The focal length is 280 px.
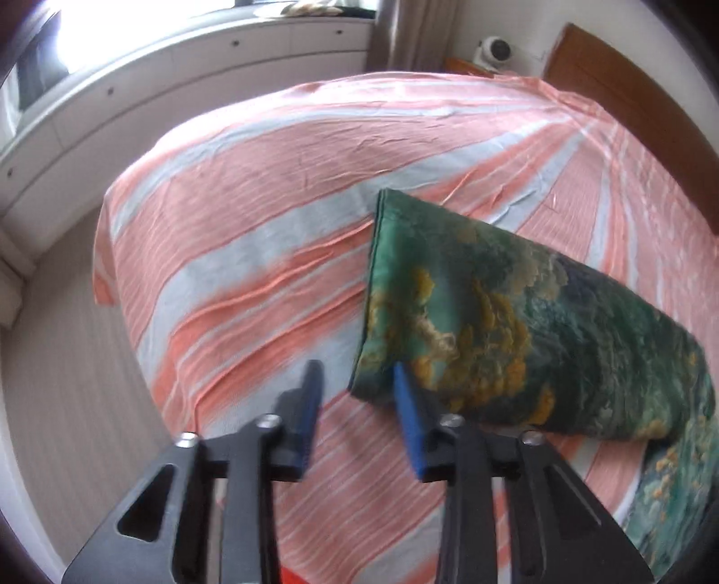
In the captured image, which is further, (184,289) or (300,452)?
(184,289)

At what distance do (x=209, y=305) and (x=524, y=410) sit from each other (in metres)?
0.164

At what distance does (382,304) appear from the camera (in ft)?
0.403

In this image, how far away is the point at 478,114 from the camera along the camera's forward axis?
1.178ft

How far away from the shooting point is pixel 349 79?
15.94 inches

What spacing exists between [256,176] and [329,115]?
114 millimetres

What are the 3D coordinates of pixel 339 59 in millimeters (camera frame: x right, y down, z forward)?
(-116, -1552, 1304)

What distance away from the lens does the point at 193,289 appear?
0.125 metres

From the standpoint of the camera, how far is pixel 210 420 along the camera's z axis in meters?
0.102

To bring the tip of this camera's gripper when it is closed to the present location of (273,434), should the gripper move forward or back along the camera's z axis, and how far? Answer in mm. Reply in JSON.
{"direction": "back", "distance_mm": 59}

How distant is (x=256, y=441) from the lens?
67mm

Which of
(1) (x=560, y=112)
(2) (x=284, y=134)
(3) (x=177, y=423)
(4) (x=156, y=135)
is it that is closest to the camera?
(3) (x=177, y=423)

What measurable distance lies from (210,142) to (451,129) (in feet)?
0.895

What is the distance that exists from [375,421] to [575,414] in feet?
0.383

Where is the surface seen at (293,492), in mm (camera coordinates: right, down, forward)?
(-29, 88, 102)

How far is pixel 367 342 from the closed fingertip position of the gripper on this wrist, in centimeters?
2.2

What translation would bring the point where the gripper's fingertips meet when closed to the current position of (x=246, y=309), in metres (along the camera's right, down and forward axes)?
(-0.055, -0.030, 0.001)

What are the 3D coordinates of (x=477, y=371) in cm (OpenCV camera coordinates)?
(5.5, 3.3, 11.6)

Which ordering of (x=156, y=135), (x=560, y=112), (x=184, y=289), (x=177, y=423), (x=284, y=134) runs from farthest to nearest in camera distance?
(x=156, y=135) → (x=560, y=112) → (x=284, y=134) → (x=184, y=289) → (x=177, y=423)

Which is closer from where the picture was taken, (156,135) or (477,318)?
(477,318)

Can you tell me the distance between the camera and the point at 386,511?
104mm

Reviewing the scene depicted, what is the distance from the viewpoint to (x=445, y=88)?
446 millimetres

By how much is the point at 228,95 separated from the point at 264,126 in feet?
4.639

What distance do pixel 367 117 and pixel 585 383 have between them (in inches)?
11.52

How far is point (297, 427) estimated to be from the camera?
0.252 ft

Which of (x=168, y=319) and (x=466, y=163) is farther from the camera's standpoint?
(x=466, y=163)

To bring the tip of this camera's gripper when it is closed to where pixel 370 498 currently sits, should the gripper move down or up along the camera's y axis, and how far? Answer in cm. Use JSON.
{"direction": "down", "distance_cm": 5.9}
